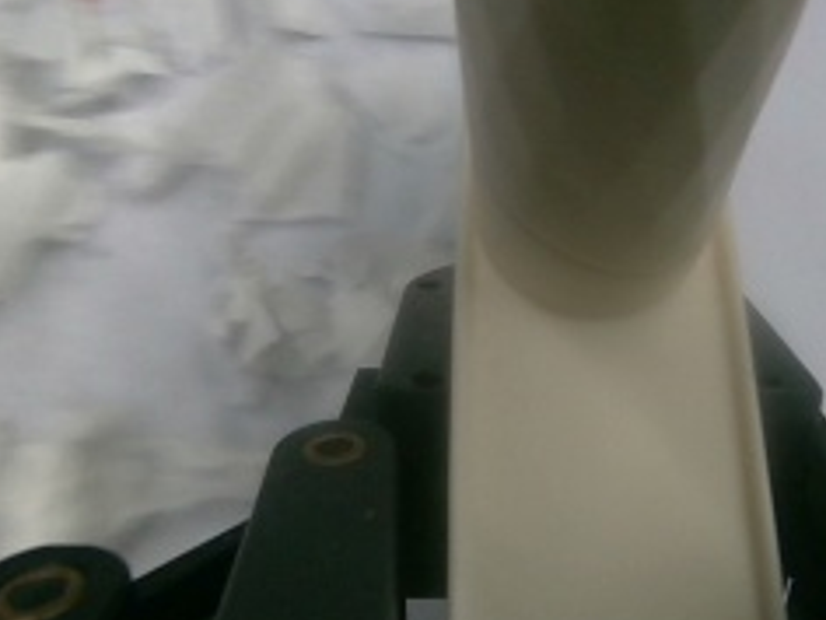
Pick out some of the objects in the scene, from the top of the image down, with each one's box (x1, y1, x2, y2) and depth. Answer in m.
1. white paper scrap: [49, 46, 168, 112]; 0.140 m
2. white paper scrap: [158, 49, 276, 168]; 0.150 m
3. white paper scrap: [231, 60, 357, 221]; 0.155 m
4. white paper scrap: [217, 231, 448, 385]; 0.143 m
5. white paper scrap: [4, 413, 252, 550]; 0.119 m

